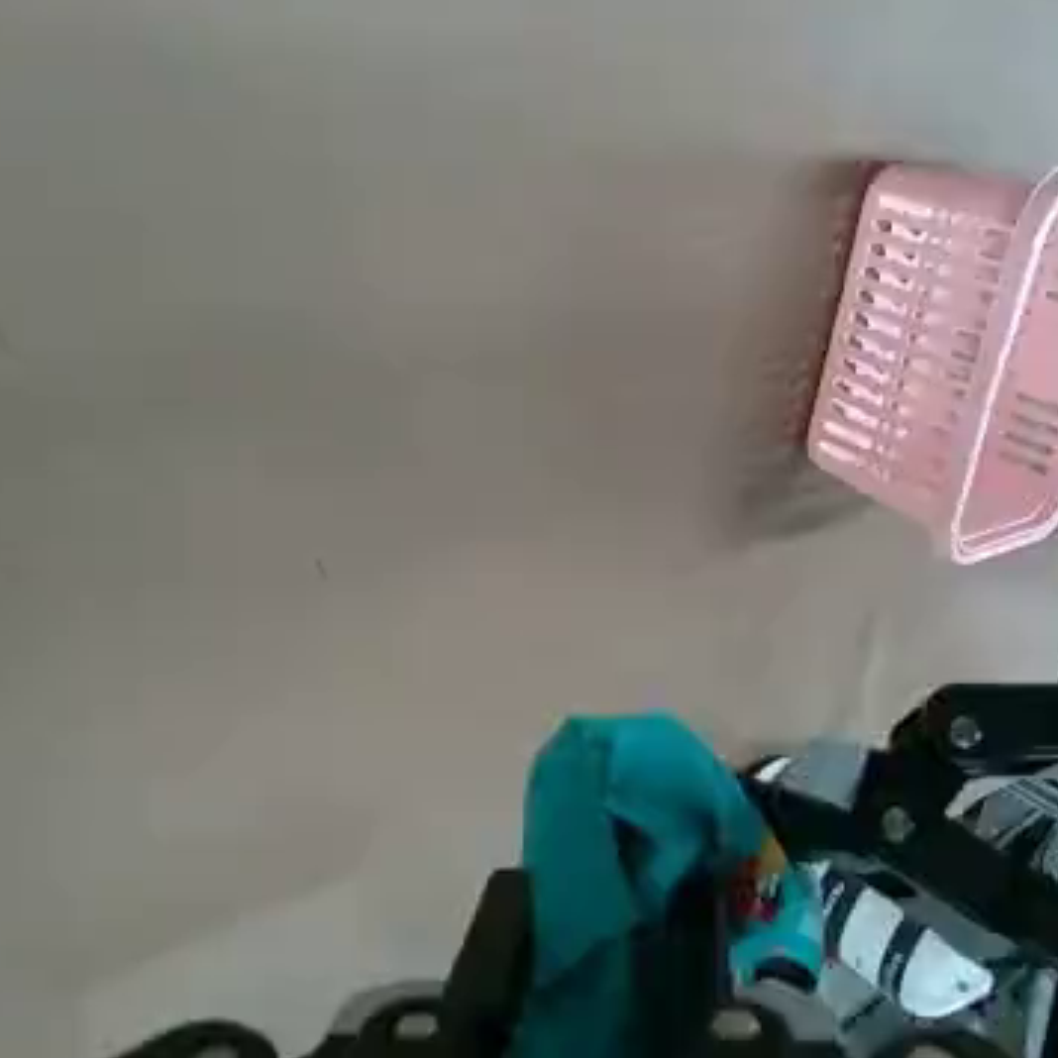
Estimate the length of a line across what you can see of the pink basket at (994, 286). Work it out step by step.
Actual size ≈ 23.9 cm
Edges: (936, 535), (1022, 182)
Size in the image = √((1022 - 936)² + (535 - 182)²) = 363 px
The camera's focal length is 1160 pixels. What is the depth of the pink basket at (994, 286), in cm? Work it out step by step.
Depth = focal length · actual size / size in the image = 1160 · 23.9 / 363 = 76.4 cm
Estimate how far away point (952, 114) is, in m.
0.85
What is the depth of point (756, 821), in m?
0.16
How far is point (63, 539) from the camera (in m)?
0.50
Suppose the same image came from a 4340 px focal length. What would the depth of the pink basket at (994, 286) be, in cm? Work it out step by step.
Depth = focal length · actual size / size in the image = 4340 · 23.9 / 363 = 285.7 cm
